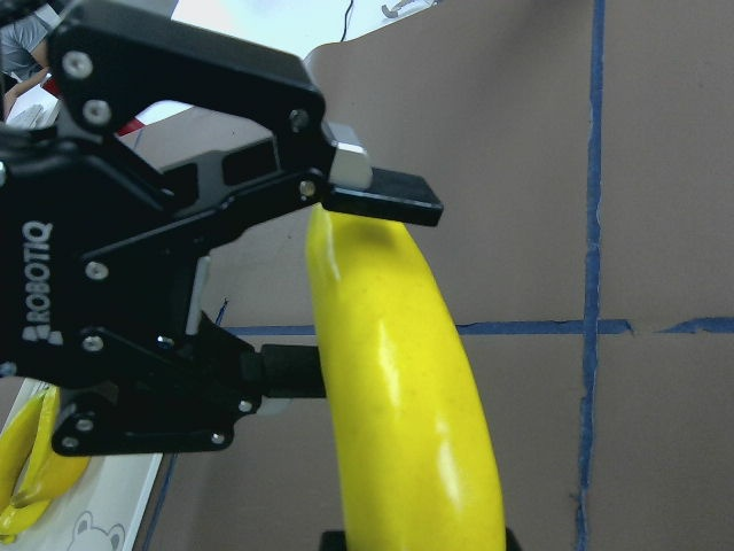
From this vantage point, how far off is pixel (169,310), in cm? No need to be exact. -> 15 centimetres.
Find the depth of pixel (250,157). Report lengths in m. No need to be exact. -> Depth: 0.15 metres.
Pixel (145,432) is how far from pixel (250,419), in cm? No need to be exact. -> They're about 35 centimetres apart.
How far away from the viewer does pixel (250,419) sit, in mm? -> Roughly 503 millimetres.
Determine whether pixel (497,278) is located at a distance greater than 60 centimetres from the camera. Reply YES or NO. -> NO.
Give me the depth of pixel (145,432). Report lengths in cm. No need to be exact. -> Roughly 17 centimetres.
